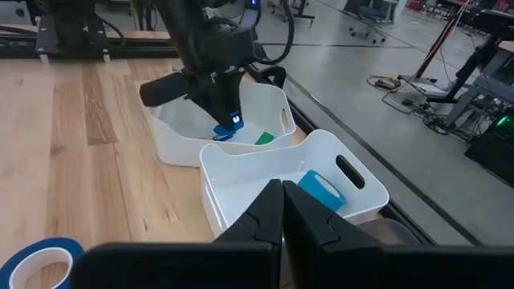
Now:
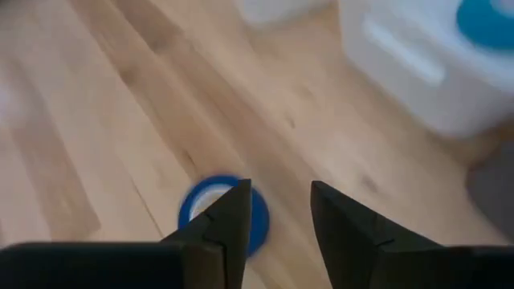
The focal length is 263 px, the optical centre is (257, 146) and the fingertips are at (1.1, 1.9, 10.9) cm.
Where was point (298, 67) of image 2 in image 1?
[172, 197]
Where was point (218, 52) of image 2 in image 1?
[131, 168]
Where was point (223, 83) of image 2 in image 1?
[120, 186]
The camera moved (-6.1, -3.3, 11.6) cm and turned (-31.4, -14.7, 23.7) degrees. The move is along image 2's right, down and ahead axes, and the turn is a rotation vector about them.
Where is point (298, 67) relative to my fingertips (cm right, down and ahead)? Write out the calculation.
In image 1: (172, 197)
Lens distortion: small
Corrected for the turn = (172, 197) rotated by (31.4, 14.7, -23.7) degrees = (238, 69)
Parallax in x = 238 - 298 = -60 px
Pixels from centre = 238 - 257 = -19 px
Depth = (focal length * move right - pixels from centre * move ahead) / parallax = (263 * (-6.1) - (-19) * 11.6) / (-60) = (-1604.3 - (-220.4)) / (-60) = -1383.9 / (-60) = 23.1 cm
Right of the camera = (x - centre x) * depth / focal length = (298 - 257) * 23.1 / 263 = 3.6 cm
Down from the camera = (y - centre y) * depth / focal length = (67 - 146) * 23.1 / 263 = -6.9 cm
From the fingertips = (right, down, depth) - fingertips = (3.6, -6.9, 23.1) - (1.1, 1.9, 10.9) = (2.5, -8.8, 12.2) cm
Between the fingers? no
